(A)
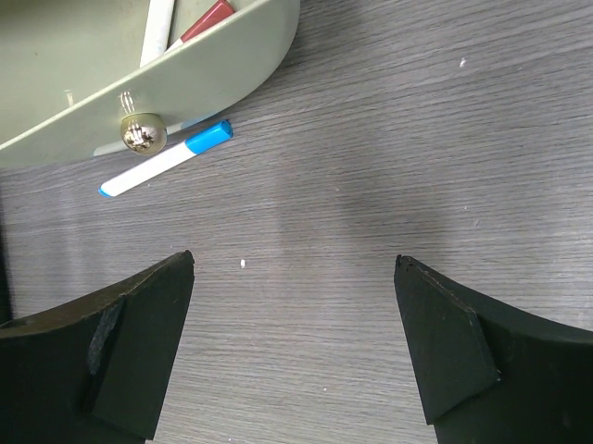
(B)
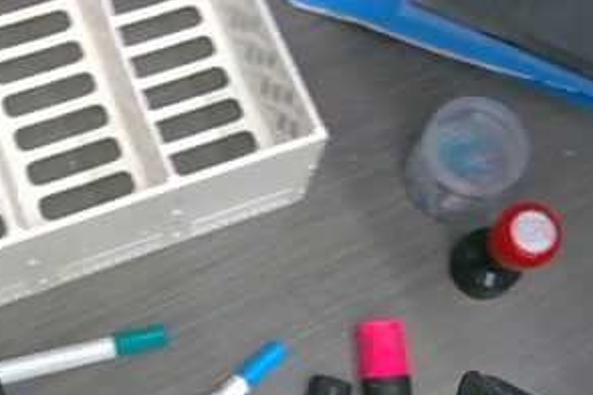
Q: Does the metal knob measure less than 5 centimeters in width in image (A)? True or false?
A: True
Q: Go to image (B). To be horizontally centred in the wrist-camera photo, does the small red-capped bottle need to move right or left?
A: Left
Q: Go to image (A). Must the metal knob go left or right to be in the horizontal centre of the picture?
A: Right
